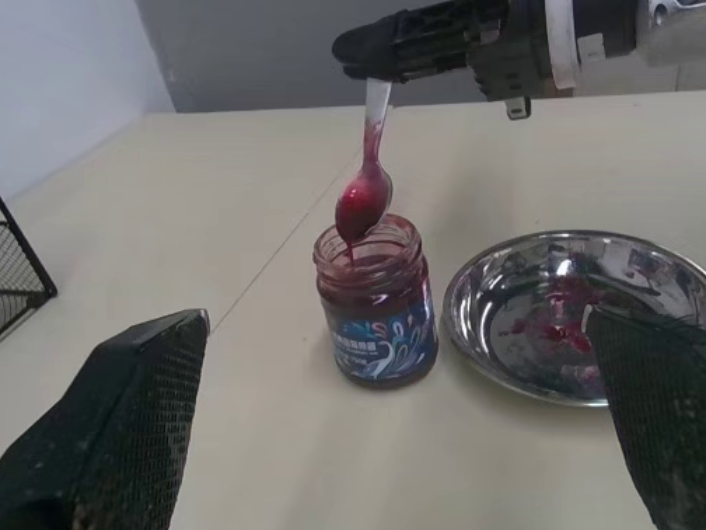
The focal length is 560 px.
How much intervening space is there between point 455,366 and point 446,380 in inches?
0.42

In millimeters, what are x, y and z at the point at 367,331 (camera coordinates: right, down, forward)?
(7, 33, 271)

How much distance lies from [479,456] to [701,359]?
195 mm

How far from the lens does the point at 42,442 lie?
0.061 metres

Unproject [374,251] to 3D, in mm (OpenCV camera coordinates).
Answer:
(10, -6, 265)

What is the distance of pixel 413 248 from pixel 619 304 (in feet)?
0.418

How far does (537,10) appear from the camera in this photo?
233mm

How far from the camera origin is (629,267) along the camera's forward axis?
12.33 inches

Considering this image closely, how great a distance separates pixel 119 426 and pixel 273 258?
35.5cm

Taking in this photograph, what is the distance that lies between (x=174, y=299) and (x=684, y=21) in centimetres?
33.7

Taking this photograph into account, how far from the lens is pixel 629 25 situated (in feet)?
0.748

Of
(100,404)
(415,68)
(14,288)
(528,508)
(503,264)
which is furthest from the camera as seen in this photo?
(14,288)

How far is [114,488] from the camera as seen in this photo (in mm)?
62

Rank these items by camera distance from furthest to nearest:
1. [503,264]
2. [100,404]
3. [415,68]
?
[503,264], [415,68], [100,404]

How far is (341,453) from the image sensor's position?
0.869 ft

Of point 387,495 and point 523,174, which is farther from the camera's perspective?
point 523,174

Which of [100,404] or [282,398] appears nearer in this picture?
[100,404]

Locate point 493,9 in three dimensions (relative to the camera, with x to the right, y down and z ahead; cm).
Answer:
(6.0, -11.0, 23.8)

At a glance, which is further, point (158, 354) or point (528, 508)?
point (528, 508)

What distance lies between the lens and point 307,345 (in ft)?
1.086

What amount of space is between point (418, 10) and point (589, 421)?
8.25 inches

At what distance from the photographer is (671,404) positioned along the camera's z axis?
7.4cm

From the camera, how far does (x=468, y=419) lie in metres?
0.267
